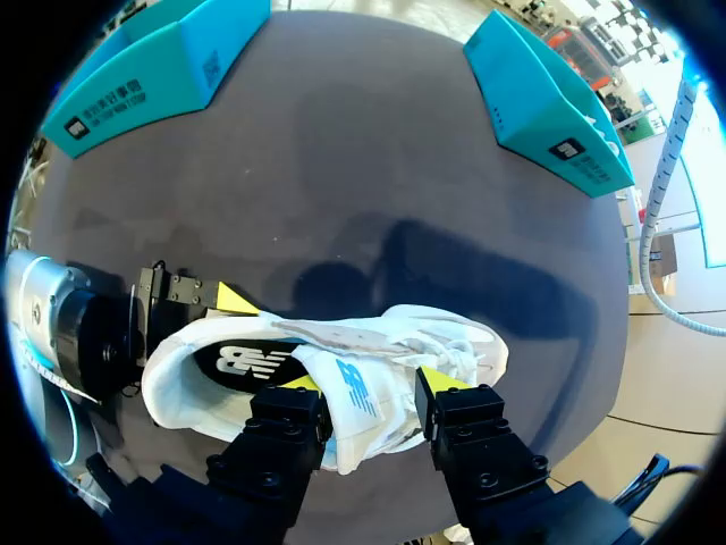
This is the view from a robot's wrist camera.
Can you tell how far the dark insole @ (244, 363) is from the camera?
150 millimeters from the camera.

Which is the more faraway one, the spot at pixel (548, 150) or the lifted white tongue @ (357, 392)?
The spot at pixel (548, 150) is further.

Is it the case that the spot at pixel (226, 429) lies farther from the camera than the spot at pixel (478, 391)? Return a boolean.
true

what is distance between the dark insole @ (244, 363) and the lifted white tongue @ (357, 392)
Straight line: 104 millimeters.

